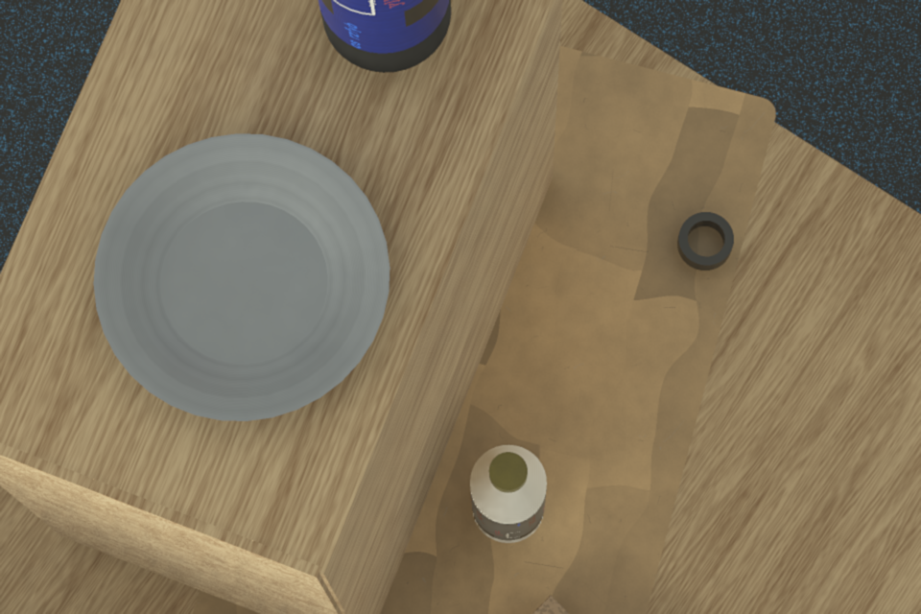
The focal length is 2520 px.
the spot at pixel x=0, y=251 depth (from camera):
2.9 m.
the bottle at x=507, y=493 camera depth:
2.0 m.
sensor-to-plate at x=242, y=277 distance:
1.7 m.
straight-line distance the spot at pixel x=738, y=333 to the spot at pixel x=430, y=455:
0.3 m.
measured depth of the spot at pixel x=473, y=341:
2.0 m.
the spot at pixel x=738, y=333 range from camera:
2.2 m.
the spot at pixel x=124, y=249 depth (from camera):
1.7 m.
camera range to the spot at pixel x=430, y=455:
2.0 m.
